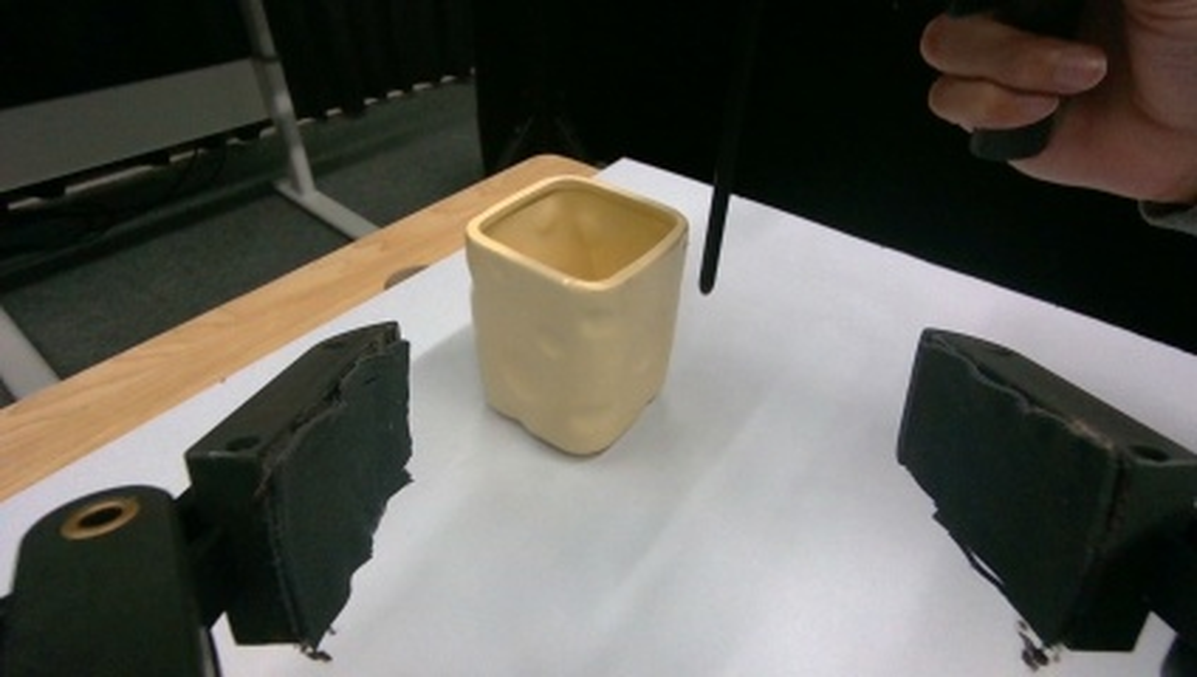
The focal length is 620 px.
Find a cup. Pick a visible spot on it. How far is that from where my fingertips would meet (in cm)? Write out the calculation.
Where the fingertips would meet: pixel (650, 379), depth ≈ 11.4 cm
Cup: pixel (574, 320), depth ≈ 25.4 cm
Forward = object depth − fingertip depth = 25.4 − 11.4 = 14.0 cm
Right of the fingertips ≈ -2.0 cm
Down from the fingertips ≈ -1.5 cm
Distance = √(forward² + right² + down²) = √(14.0² + (-2.0)² + (-1.5)²) = 14.2 cm
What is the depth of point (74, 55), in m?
1.486
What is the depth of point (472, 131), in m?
2.193
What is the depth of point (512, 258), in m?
0.255
